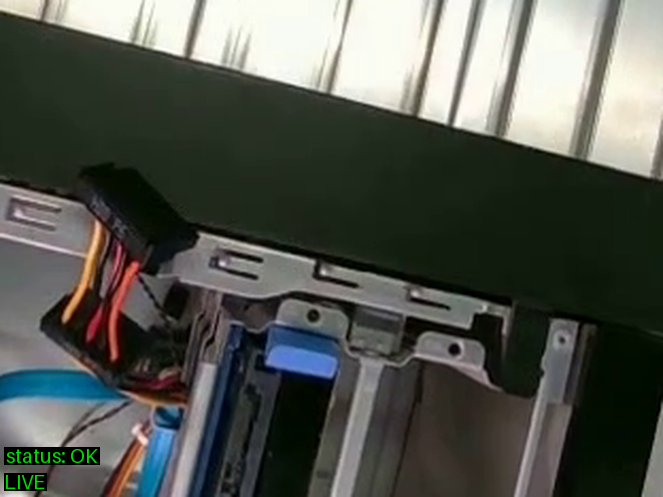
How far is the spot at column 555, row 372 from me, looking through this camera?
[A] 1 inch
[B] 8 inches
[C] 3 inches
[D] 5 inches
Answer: [B]
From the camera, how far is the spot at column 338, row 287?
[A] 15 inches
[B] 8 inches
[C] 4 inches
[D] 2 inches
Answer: [B]
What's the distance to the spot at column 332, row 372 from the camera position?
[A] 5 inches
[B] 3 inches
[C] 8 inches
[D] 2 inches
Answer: [C]
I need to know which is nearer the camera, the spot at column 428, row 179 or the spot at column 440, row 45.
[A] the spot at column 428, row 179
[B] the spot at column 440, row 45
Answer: [A]
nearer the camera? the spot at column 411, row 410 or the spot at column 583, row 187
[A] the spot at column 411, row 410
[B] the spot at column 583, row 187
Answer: [B]
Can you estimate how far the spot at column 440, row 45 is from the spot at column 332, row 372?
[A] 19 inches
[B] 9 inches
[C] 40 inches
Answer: [B]
